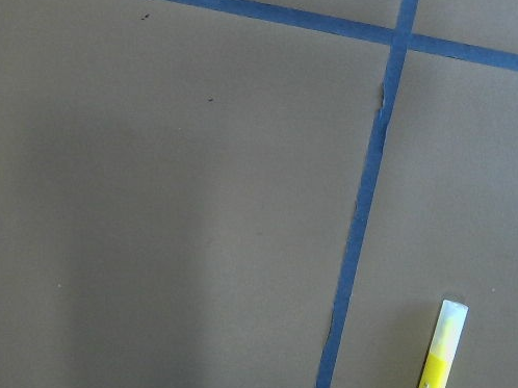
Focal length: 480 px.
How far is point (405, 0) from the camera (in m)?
0.299
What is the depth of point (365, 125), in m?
0.307
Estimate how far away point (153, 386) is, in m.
0.324
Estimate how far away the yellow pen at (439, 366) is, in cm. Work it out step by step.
Real size: about 1.5 cm
Edges: (426, 362), (449, 369)
Size in pixels = sqrt((449 - 426)^2 + (369 - 362)^2) = 24 px
Depth = focal length * real size / size in pixels = 480 * 1.5 / 24 = 30.0 cm
